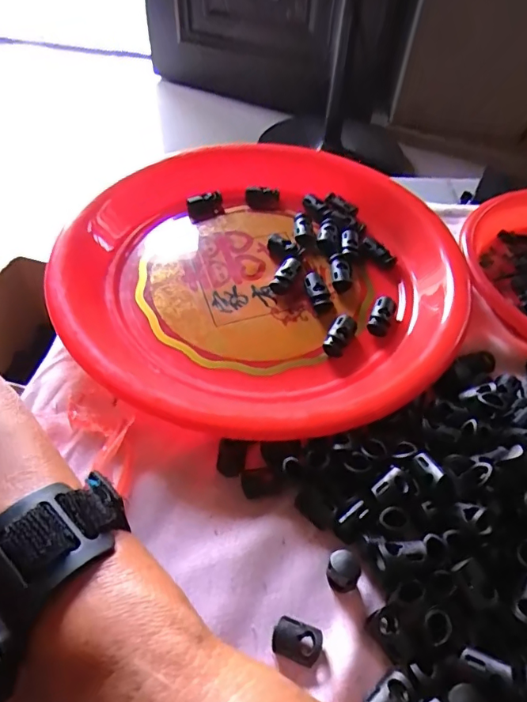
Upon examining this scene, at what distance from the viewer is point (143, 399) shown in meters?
0.24

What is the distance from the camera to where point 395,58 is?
123.4cm

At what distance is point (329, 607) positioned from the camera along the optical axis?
0.696ft

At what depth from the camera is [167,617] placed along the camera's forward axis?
14.9 centimetres

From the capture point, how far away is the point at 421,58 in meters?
1.21

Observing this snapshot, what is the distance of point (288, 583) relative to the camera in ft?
0.71

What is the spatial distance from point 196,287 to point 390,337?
0.427 ft

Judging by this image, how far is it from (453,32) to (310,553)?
4.327 ft

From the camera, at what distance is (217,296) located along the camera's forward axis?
0.32 meters

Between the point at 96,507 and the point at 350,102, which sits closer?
the point at 96,507

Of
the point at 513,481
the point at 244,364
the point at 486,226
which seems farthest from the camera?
the point at 486,226

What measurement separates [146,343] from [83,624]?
16.8 centimetres

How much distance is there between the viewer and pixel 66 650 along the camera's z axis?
150 millimetres

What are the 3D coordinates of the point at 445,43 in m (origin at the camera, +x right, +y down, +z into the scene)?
(0.440, -0.744, 1.170)

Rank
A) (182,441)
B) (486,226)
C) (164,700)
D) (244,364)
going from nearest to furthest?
(164,700) < (182,441) < (244,364) < (486,226)

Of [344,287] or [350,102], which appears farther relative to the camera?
[350,102]

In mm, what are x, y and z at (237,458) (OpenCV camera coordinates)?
(-13, 54, 246)

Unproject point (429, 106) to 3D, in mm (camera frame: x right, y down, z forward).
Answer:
(455, -673, 1332)

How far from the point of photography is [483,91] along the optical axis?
4.178 ft

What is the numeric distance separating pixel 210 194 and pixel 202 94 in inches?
49.01

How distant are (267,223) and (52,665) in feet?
0.97

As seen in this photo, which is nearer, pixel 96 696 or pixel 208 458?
pixel 96 696

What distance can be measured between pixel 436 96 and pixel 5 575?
4.835 feet
